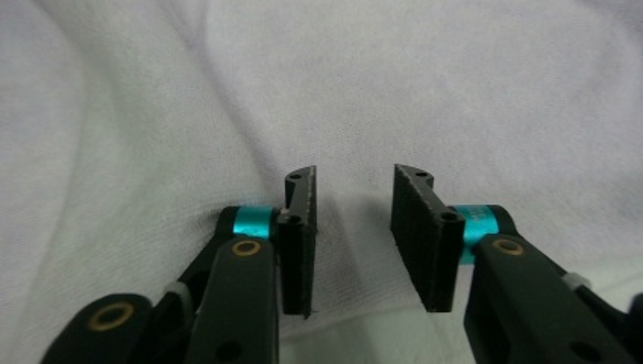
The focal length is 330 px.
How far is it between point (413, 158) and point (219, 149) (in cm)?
7.3

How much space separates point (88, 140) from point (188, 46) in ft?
0.210

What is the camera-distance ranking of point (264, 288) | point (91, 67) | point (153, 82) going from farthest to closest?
point (91, 67) > point (153, 82) > point (264, 288)

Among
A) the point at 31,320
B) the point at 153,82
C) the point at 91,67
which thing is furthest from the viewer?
the point at 91,67

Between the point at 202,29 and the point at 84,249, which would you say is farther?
the point at 202,29

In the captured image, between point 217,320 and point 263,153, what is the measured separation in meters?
0.075

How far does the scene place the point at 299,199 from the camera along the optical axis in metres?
0.081

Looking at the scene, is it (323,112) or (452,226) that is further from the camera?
(323,112)

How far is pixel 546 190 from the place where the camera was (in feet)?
0.401

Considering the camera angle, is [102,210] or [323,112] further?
[323,112]

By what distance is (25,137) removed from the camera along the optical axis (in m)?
0.137

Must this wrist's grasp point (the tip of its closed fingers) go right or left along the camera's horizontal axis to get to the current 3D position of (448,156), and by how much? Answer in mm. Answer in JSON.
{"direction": "right", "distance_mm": 41}

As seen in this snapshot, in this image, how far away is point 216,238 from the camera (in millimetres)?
81

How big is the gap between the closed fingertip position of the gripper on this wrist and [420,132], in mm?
47

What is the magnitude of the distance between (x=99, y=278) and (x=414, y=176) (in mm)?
89

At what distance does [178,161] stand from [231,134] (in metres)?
0.022

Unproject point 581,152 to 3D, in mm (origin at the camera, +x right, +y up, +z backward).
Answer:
(102, 11, -129)

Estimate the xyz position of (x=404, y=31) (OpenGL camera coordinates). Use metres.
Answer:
(0.040, 0.072, -0.156)

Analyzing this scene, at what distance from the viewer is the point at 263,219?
0.085 m

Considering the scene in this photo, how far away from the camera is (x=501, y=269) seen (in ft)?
0.206

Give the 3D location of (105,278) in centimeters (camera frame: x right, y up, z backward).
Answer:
(-5.8, -2.6, -8.8)

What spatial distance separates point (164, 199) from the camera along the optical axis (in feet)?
0.311

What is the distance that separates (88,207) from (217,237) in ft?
0.158

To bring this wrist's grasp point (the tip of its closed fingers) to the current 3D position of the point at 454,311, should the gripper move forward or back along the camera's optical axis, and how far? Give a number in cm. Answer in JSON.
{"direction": "back", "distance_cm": 2.3}

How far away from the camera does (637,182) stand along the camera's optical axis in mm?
123

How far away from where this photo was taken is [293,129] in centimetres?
13.6

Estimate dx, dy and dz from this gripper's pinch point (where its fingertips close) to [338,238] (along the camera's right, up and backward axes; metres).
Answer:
(-0.003, -0.014, -0.004)
